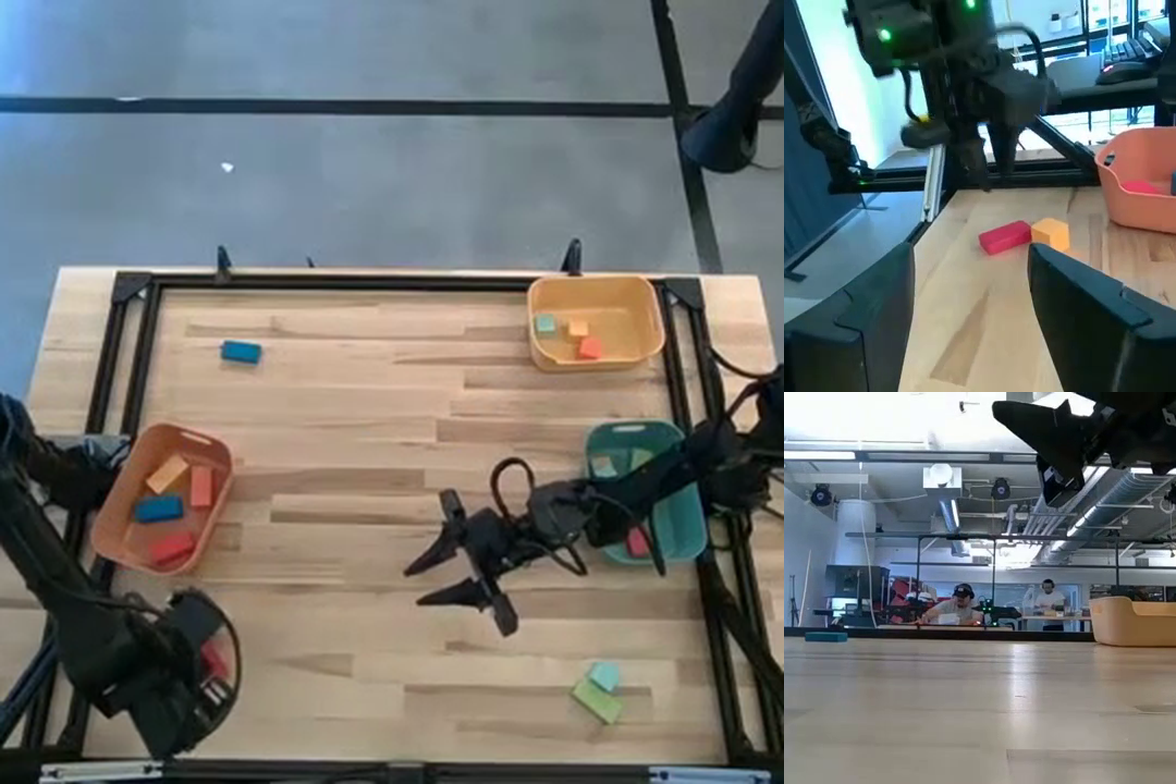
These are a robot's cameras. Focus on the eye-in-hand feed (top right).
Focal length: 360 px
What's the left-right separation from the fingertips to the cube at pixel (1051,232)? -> Right: 10.5 centimetres.
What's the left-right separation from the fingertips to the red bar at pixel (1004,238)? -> Right: 6.1 centimetres.
